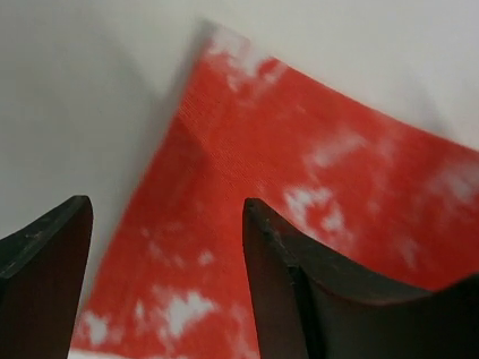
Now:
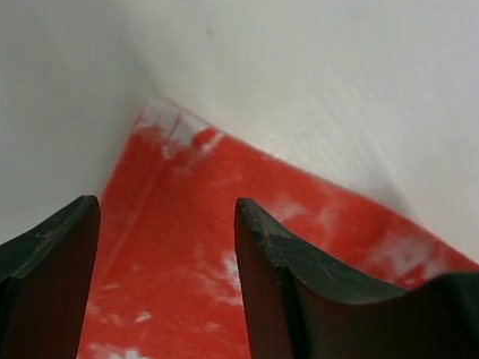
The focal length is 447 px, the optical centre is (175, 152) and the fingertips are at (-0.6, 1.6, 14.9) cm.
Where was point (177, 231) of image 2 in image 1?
[241, 167]
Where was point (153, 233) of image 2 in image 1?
[217, 169]
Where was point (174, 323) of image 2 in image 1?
[237, 264]
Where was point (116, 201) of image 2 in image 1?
[182, 134]
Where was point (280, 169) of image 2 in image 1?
[340, 100]
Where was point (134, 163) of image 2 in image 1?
[202, 94]
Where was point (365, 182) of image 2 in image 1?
[417, 112]
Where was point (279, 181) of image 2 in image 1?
[339, 113]
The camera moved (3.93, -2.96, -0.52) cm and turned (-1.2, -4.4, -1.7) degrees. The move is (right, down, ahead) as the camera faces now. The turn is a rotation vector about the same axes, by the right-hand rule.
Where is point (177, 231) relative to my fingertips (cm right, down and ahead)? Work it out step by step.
Same point in image 1: (241, 167)
Lens distortion: small
Corrected for the turn = (241, 167) rotated by (1.2, 4.4, 1.7) degrees = (276, 160)
Shift in x = 276 - 177 = 99 px
Pixels from centre = 276 - 175 = 101 px
Depth = (focal length × move right - pixels from centre × move ahead) / shift = (447 × 3.93 - 101 × (-0.52)) / 99 = (1756.71 - (-52.52)) / 99 = 1809.23 / 99 = 18.3 cm
Right of the camera = (x - centre x) × depth / focal length = (177 - 175) × 18.3 / 447 = 0.1 cm
Down from the camera = (y - centre y) × depth / focal length = (231 - 152) × 18.3 / 447 = 3.2 cm
Offset = (right, down, depth) - fingertips = (0.1, 3.2, 18.3) - (-0.6, 1.6, 14.9) = (0.7, 1.6, 3.4) cm
Between the fingers? no
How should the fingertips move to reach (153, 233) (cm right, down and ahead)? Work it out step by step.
Same point in image 1: (217, 169)
Lens distortion: small
Corrected for the turn = (217, 169) rotated by (1.2, 4.4, 1.7) degrees = (252, 162)
Shift in x = 252 - 153 = 99 px
Pixels from centre = 252 - 175 = 77 px
Depth = (focal length × move right - pixels from centre × move ahead) / shift = (447 × 3.93 - 77 × (-0.52)) / 99 = (1756.71 - (-40.04)) / 99 = 1796.75 / 99 = 18.1 cm
Right of the camera = (x - centre x) × depth / focal length = (153 - 175) × 18.1 / 447 = -0.9 cm
Down from the camera = (y - centre y) × depth / focal length = (233 - 152) × 18.1 / 447 = 3.3 cm
Offset = (right, down, depth) - fingertips = (-0.9, 3.3, 18.1) - (-0.6, 1.6, 14.9) = (-0.3, 1.7, 3.2) cm
Between the fingers? no
